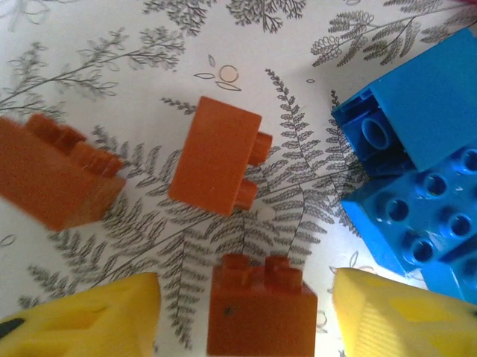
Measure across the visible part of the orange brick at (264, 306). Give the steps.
Actual size ≈ 3.1 cm
Endpoints: (210, 304), (317, 309)
Size in pixels = √((317 − 210)² + (309 − 304)²) = 107 px
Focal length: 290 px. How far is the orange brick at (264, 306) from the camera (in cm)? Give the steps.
Depth = focal length × actual size / size in pixels = 290 × 3.1 / 107 = 8.4 cm
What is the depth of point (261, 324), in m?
0.082
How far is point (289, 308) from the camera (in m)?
0.083
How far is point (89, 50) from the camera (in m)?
0.113
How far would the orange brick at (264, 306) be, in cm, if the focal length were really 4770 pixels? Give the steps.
Depth = focal length × actual size / size in pixels = 4770 × 3.1 / 107 = 138.2 cm
